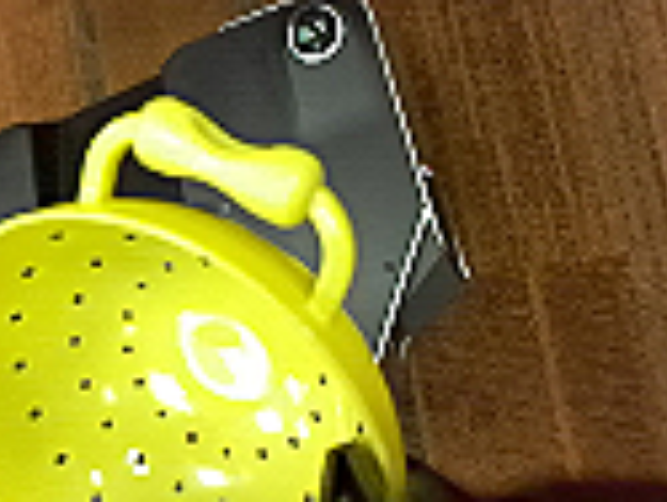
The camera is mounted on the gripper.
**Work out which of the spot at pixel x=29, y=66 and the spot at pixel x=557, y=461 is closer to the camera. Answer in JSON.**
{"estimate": "spot at pixel x=557, y=461"}

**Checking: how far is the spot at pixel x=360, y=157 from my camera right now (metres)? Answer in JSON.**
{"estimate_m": 0.436}

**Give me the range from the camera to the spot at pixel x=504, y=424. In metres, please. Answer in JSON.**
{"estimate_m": 0.687}

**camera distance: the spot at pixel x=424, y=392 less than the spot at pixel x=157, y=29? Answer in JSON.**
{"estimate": true}

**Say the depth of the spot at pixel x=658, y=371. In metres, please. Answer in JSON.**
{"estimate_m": 0.656}

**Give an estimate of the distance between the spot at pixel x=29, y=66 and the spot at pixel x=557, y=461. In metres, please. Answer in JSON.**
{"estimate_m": 1.116}

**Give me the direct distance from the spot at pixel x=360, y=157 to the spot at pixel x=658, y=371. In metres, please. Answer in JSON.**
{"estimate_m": 0.509}

